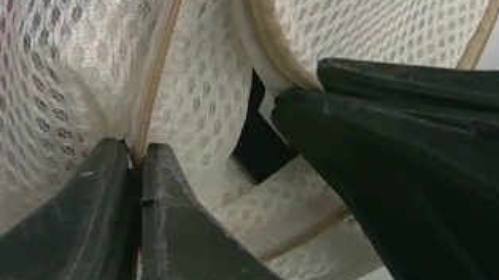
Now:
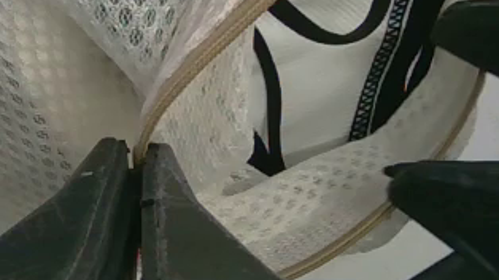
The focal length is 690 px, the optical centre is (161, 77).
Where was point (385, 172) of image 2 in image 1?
hidden
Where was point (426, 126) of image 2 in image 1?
hidden
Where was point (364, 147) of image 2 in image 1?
hidden
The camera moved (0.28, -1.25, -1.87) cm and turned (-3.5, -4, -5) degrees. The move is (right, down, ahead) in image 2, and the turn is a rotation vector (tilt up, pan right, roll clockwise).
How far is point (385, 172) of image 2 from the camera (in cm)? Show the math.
Match in image 1: hidden, so can't triangulate
Depth ≈ 19.2 cm
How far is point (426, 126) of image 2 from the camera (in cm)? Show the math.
Match in image 1: hidden, so can't triangulate
Depth ≈ 20.5 cm
